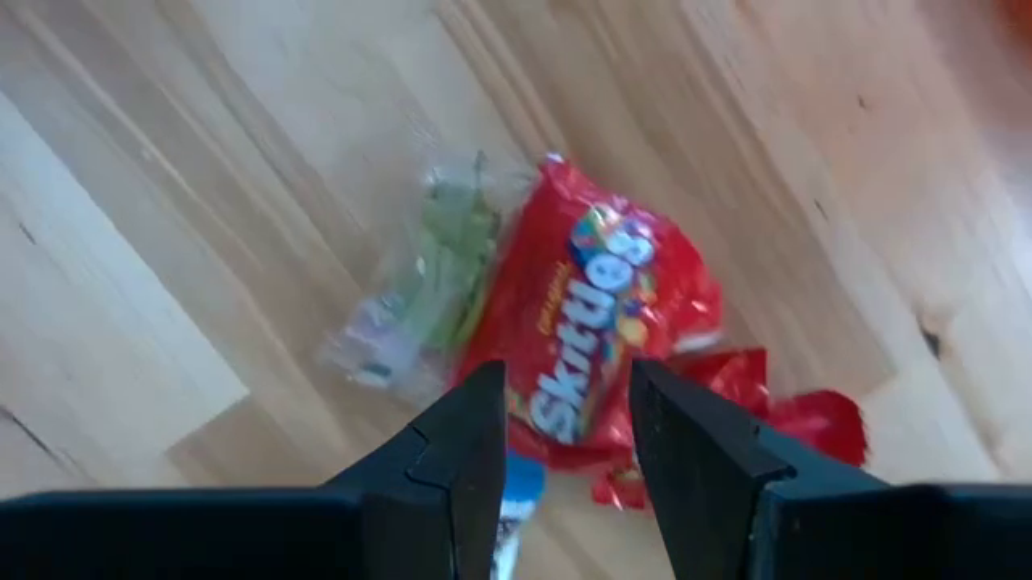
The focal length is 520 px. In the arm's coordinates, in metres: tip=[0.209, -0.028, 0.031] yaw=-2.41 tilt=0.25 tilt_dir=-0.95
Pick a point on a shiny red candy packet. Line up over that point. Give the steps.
Shiny red candy packet: pixel (603, 290)
Spot straight below the gripper: (566, 354)
Gap right in the picture ≈ 0.009 m
Gap up in the picture ≈ 0.016 m
Picture right, in the arm's axes = (cos(yaw), sin(yaw)) = (cos(-2.41), sin(-2.41)) = (-0.744, -0.668)
Picture up, in the arm's axes = (-sin(yaw), cos(yaw)) = (0.668, -0.744)
Move = gap right × picture right + gap up × picture up = 0.009 × (-0.744, -0.668) + 0.016 × (0.668, -0.744) = (0.004, -0.018) m
Goal = tip + move = (0.209, -0.028) + (0.004, -0.018) = (0.213, -0.046) m
Distance to move = √(0.004² + (-0.018)²) = 0.018 m
Lined up before the move (within 0.02 m)? 0.018 < 0.02, so yes
